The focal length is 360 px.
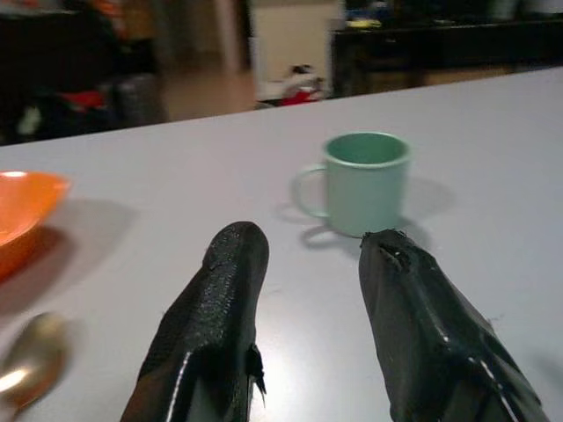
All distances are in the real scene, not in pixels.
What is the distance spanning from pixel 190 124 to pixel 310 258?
17.68 inches

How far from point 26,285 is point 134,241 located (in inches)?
3.59

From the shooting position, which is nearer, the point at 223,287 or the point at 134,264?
the point at 223,287

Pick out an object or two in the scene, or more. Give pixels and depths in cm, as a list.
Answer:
- gold spoon (25,369): 22.2 cm

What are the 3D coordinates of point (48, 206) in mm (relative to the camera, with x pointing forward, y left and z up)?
(334, 220, 6)

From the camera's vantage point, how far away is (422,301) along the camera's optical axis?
6.5 cm

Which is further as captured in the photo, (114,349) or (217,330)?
(114,349)

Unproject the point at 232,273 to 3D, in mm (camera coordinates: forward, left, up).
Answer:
(71, 10, -12)

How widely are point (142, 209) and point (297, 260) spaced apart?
193 mm

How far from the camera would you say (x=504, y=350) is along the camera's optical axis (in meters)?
0.060

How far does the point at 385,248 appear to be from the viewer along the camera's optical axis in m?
0.082

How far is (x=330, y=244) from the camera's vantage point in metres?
0.324

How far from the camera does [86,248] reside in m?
0.341

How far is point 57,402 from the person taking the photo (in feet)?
0.699

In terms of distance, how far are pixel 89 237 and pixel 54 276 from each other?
0.055 meters

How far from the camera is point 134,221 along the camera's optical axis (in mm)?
375

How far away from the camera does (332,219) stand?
0.335m

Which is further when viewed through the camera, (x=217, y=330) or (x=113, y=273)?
(x=113, y=273)
